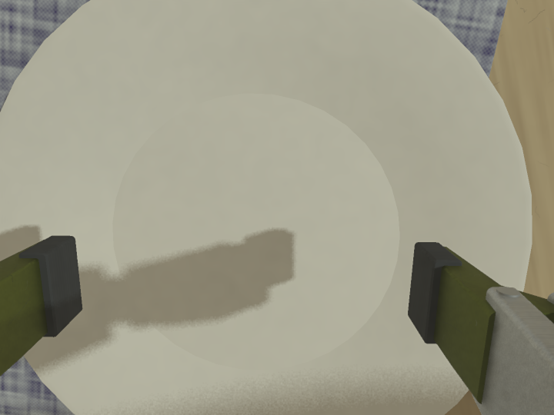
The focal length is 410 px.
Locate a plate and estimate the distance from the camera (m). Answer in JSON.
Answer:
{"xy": [257, 201], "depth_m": 0.191}

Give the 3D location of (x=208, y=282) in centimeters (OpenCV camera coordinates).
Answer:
(-3.3, 3.7, 20.0)

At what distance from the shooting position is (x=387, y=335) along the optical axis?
20.0 cm

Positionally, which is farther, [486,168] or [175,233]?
[175,233]

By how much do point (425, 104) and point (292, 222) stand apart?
7.7 centimetres

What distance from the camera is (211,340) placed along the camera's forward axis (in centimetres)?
20.7

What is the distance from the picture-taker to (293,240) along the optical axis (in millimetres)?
195

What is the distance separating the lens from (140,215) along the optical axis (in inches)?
7.65

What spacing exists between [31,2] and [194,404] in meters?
0.203

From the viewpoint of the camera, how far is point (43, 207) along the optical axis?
0.605ft

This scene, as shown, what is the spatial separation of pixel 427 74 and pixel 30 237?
0.187 meters

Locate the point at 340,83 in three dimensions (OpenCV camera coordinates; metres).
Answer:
(0.027, -0.053, 0.175)

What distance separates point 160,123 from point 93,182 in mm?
42

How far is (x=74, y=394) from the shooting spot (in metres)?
0.197

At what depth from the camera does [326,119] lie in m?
0.183

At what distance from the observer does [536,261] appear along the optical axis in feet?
0.650

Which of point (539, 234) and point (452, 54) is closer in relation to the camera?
point (452, 54)
